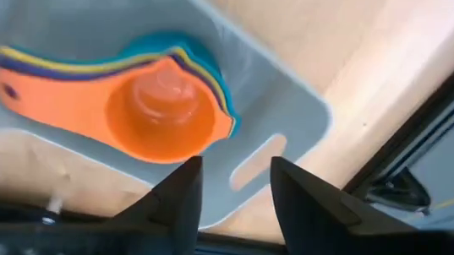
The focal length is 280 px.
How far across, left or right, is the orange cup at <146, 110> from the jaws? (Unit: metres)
Something like 0.053 m to the left.
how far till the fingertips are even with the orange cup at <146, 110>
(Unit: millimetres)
I'd say 74 mm.
